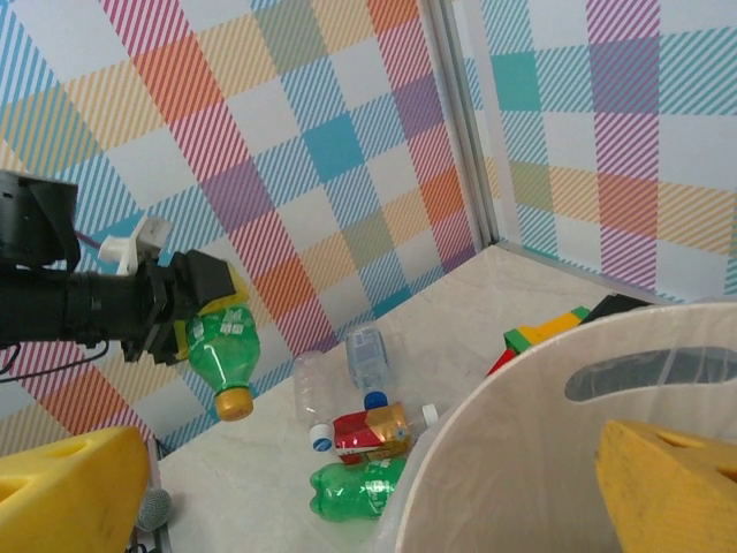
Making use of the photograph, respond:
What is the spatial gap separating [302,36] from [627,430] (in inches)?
27.57

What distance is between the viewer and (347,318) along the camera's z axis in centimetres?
85.8

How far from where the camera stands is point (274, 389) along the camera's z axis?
2.449 feet

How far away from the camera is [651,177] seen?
58.5 centimetres

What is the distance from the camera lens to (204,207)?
2.187 ft

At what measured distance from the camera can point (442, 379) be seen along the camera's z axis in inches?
25.39

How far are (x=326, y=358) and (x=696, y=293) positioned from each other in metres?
0.53

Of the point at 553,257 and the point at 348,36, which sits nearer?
the point at 348,36

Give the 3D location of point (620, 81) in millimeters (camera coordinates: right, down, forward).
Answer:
(319, -244, 556)

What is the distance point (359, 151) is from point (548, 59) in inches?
12.19

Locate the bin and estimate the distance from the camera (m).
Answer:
(553, 381), 0.246 m

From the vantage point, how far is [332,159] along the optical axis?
0.74m

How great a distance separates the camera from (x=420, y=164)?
825mm

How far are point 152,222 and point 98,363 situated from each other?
0.35 meters

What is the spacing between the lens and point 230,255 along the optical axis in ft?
2.33

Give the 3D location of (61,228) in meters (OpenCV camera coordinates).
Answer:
(-0.220, -0.036, 0.327)

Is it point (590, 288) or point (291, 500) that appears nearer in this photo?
point (291, 500)

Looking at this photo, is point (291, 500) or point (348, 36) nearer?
point (291, 500)
